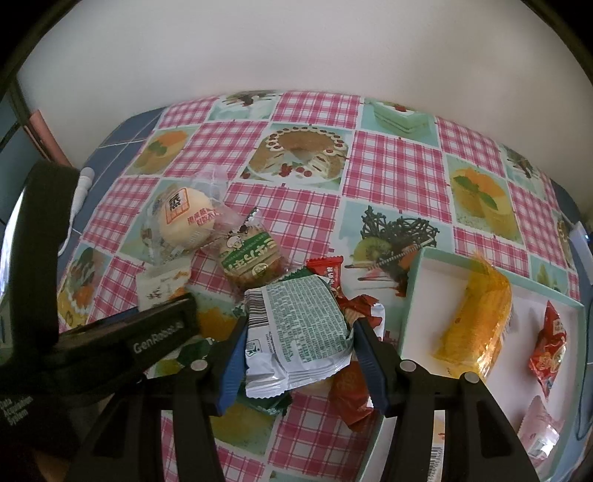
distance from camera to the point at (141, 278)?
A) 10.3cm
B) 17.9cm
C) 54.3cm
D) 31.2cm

B

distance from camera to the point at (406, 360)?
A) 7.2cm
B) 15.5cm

A

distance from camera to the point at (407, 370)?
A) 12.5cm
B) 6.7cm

B

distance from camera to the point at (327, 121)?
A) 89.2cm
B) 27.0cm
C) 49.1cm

B

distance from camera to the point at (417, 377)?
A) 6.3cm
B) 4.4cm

A

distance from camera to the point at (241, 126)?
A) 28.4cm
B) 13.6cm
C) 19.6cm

A

